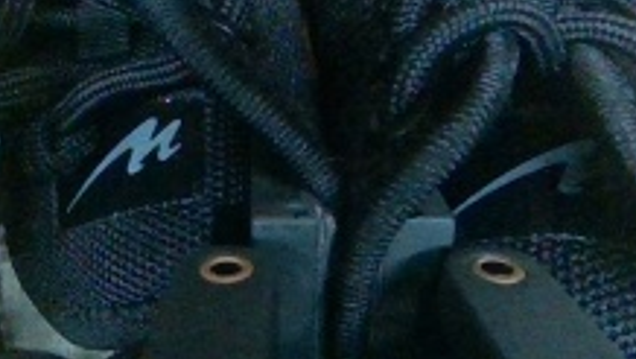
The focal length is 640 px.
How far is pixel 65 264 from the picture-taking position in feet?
0.303

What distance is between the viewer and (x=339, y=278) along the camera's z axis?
3.31 inches

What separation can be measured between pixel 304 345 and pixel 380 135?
31mm

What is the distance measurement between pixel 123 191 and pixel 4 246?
0.022 m

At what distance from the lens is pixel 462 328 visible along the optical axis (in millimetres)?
73

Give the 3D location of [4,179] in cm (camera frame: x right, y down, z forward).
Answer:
(-5.0, 0.0, 9.7)

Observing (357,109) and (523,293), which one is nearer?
(523,293)

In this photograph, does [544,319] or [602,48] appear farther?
[602,48]

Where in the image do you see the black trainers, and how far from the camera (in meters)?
(304, 62), 0.106 meters

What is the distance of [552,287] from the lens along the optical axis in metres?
0.075

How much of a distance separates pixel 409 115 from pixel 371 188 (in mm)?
12

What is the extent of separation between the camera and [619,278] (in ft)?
0.290

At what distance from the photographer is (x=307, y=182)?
87 mm

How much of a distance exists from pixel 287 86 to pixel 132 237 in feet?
0.105

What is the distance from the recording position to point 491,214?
0.307 ft

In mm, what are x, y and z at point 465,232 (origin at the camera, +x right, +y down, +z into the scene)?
(21, 7, 93)

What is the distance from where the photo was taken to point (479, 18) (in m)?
0.089
